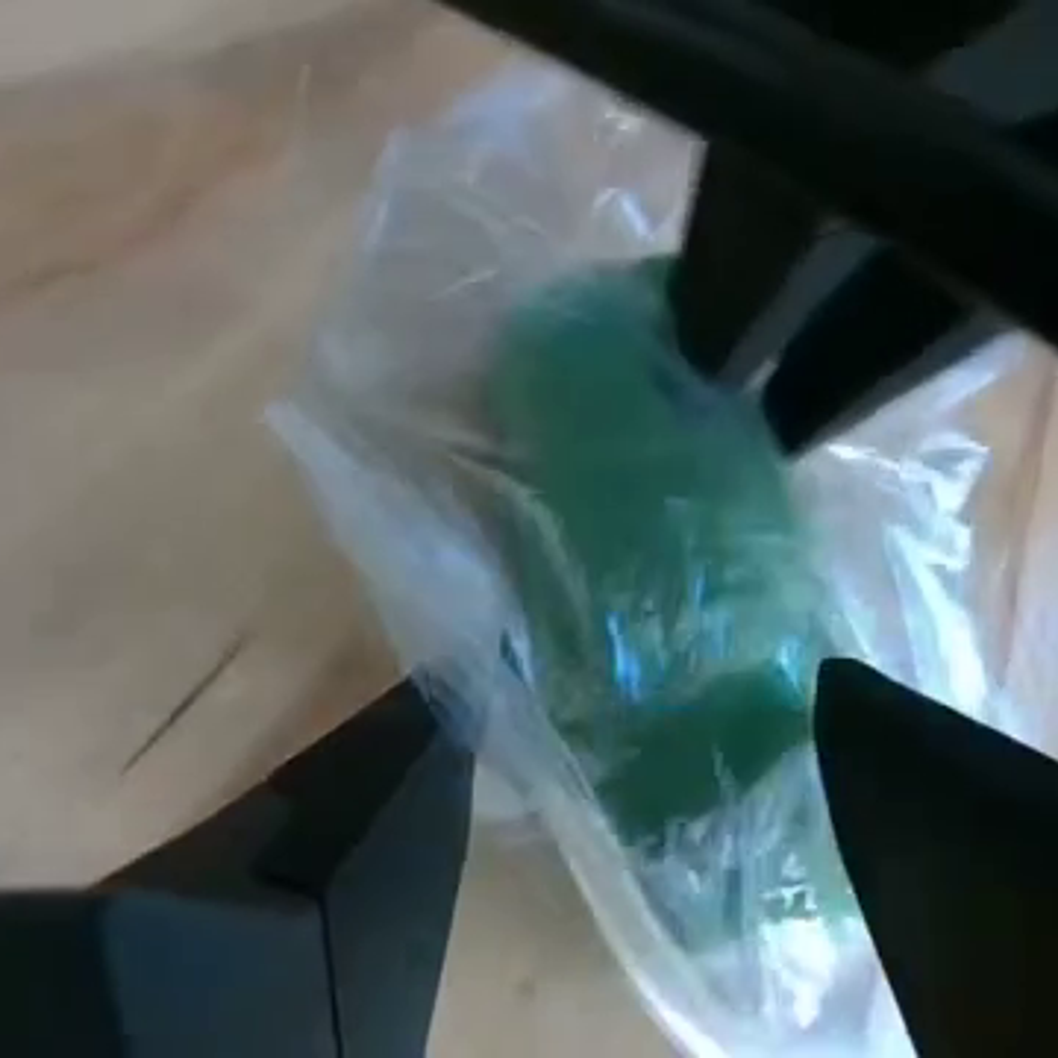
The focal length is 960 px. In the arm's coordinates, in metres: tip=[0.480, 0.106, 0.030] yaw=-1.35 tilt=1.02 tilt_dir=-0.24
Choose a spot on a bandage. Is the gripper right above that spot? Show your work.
Bandage: at (653, 589)
Where the gripper would land: (545, 741)
Gap right in the picture ≈ 0.009 m
Gap up in the picture ≈ 0.020 m
Picture right, in the arm's axes = (cos(yaw), sin(yaw)) = (cos(-1.35), sin(-1.35)) = (0.219, -0.976)
Picture up, in the arm's axes = (-sin(yaw), cos(yaw)) = (0.976, 0.219)
Move = gap right × picture right + gap up × picture up = 0.009 × (0.219, -0.976) + 0.020 × (0.976, 0.219) = (0.021, -0.004) m
Target = tip + move = (0.480, 0.106) + (0.021, -0.004) = (0.501, 0.102) m
Length of the move = √(0.021² + (-0.004)²) = 0.021 m
Lined up (within 0.02 m)? 0.021 ≥ 0.02, so no
